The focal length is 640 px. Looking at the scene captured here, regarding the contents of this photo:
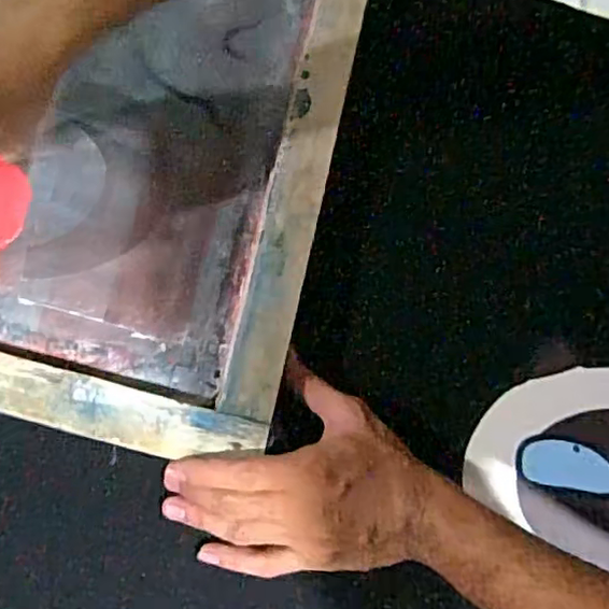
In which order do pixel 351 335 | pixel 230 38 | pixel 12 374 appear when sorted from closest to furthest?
pixel 12 374, pixel 230 38, pixel 351 335

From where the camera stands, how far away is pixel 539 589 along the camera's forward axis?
1.211ft

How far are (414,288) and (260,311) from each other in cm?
22.0

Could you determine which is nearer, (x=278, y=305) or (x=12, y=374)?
(x=12, y=374)

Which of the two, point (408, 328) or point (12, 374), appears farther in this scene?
point (408, 328)

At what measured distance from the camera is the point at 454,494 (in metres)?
0.425

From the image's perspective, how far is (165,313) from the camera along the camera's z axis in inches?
17.84

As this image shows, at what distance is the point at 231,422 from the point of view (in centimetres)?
41.7

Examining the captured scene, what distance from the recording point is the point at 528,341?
59.2cm

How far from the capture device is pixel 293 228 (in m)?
0.453

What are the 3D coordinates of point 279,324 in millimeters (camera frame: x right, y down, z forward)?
(-21, 12, 439)

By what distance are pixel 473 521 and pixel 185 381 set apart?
0.196m

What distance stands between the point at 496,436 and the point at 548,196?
9.37 inches

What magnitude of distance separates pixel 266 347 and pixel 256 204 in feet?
0.374

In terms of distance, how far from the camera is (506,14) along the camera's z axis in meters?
0.593

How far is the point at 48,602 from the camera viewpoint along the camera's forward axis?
409 mm

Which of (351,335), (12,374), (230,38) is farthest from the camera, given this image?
(351,335)

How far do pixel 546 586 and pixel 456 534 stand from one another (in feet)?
0.168

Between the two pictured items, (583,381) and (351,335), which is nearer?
(583,381)

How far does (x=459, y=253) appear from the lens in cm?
62.2

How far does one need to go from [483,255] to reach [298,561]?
0.328 meters

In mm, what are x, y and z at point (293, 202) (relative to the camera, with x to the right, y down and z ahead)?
(-11, -73, 457)

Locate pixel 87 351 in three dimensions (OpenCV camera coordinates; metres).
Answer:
(-0.154, 0.033, 0.436)
